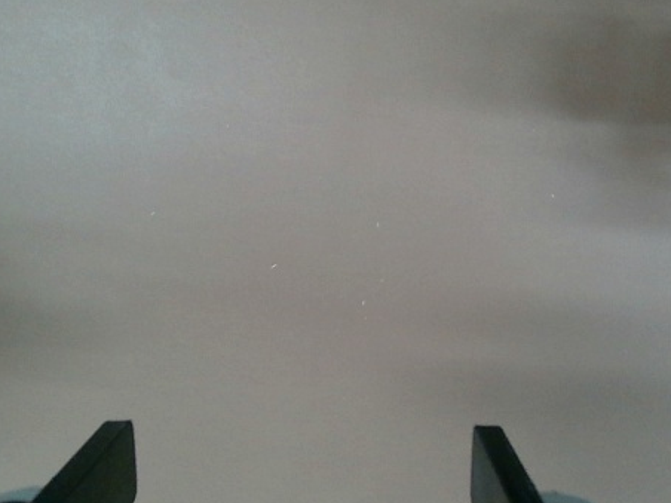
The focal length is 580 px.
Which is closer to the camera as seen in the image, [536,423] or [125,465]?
[125,465]

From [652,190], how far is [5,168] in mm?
637

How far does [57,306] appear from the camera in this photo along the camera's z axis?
58.8cm

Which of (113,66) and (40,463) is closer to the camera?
(113,66)

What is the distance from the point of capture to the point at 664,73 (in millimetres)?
532

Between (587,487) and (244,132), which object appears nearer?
(244,132)

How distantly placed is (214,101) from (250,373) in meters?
0.27

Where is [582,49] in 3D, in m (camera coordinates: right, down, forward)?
(0.235, -0.192, 0.532)

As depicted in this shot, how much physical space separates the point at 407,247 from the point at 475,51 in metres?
0.20

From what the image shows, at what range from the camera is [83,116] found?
21.97 inches

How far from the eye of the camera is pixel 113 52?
54.8cm

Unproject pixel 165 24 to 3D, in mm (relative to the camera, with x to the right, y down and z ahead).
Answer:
(-162, -217, 542)

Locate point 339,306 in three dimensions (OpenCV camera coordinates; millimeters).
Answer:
(4, 54, 578)

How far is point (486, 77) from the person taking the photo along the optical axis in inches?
21.22

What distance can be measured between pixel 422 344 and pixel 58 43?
1.515 feet

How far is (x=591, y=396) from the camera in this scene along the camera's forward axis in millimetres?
583

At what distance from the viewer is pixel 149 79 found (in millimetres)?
550

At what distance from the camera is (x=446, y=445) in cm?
59.6

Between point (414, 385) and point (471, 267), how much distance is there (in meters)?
0.13

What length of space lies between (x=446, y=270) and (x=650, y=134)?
0.24 meters

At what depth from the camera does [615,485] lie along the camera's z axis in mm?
596

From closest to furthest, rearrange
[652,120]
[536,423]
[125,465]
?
[125,465]
[652,120]
[536,423]

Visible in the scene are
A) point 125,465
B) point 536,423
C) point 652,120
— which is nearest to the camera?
point 125,465
